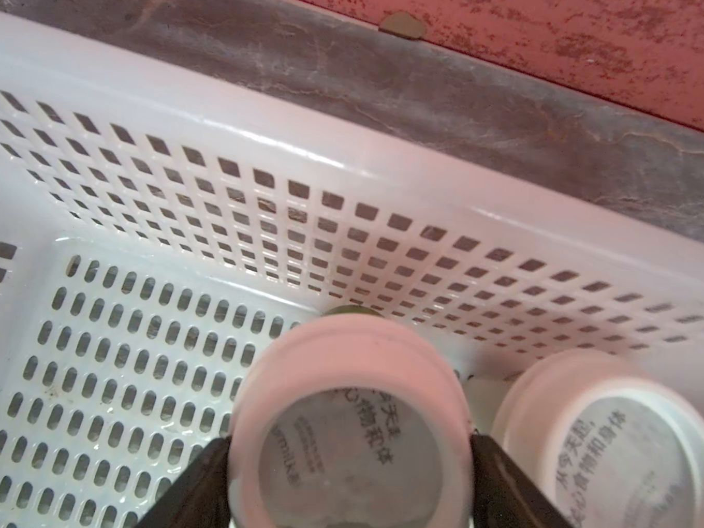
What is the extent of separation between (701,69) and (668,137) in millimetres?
39

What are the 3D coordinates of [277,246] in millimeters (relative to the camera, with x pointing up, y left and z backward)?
(7, 29, -136)

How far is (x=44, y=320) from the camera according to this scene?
166 mm

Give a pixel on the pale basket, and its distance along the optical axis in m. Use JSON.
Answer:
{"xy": [339, 133], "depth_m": 0.089}

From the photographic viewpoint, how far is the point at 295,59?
0.684 feet

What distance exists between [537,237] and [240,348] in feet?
0.46

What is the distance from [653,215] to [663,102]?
0.288 feet

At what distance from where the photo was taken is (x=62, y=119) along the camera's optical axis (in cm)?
10.0

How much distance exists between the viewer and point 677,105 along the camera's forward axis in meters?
0.24

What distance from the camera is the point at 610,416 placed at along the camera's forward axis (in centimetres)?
11.2

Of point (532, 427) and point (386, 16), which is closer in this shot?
point (532, 427)

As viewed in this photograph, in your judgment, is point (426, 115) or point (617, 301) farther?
point (426, 115)

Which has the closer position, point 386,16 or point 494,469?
point 494,469

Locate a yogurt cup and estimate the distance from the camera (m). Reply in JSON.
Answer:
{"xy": [339, 353], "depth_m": 0.086}

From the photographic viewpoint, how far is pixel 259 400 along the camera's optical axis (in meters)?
0.08

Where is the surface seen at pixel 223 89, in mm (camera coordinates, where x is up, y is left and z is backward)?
(41, 33, -88)

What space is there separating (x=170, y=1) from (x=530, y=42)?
0.23 meters

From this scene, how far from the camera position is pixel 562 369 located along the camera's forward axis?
11.6 cm

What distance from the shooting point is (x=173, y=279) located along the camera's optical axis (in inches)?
6.90
